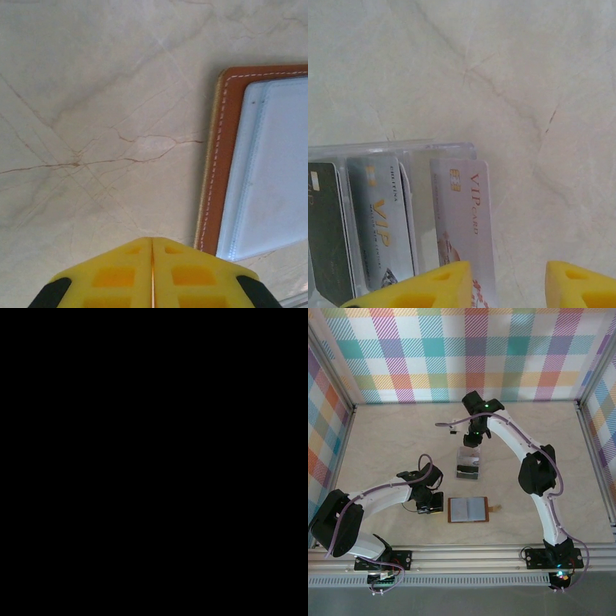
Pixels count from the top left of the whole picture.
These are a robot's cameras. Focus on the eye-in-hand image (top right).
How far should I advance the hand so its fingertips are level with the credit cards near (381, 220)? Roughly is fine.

6 cm

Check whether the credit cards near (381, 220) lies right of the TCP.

No

